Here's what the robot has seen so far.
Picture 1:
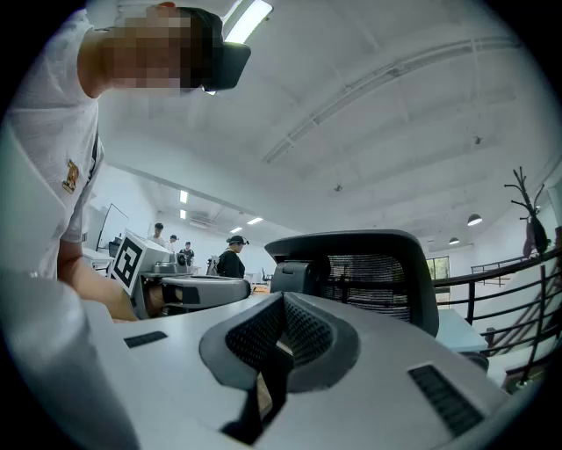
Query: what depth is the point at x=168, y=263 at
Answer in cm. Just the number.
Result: 17.9
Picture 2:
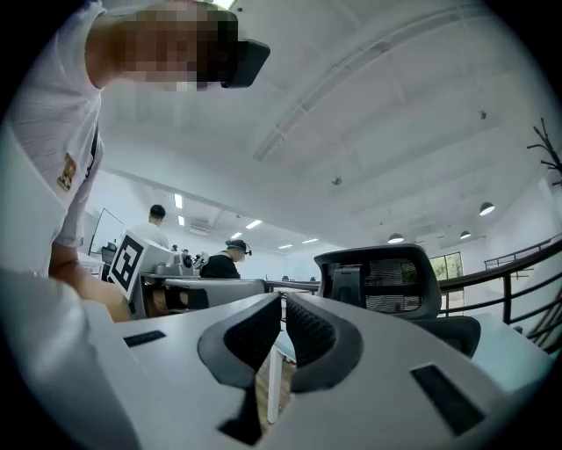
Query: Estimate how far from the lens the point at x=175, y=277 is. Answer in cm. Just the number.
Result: 15.4
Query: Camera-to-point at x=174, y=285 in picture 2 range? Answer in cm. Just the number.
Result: 13.4
